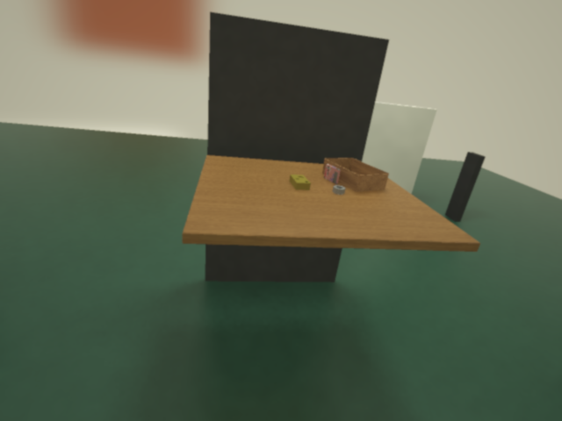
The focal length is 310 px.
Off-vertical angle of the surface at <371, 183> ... 0°
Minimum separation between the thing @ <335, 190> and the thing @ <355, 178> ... 54 millimetres
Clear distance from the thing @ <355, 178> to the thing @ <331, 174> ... 16 millimetres
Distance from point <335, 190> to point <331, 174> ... 142 millimetres
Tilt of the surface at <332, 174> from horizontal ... 90°
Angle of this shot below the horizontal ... 24°
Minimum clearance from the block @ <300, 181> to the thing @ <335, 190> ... 83 millimetres
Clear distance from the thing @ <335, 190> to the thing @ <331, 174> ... 76 millimetres
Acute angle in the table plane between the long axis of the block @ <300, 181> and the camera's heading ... 16°
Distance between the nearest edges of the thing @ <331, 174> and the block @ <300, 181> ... 120 millimetres
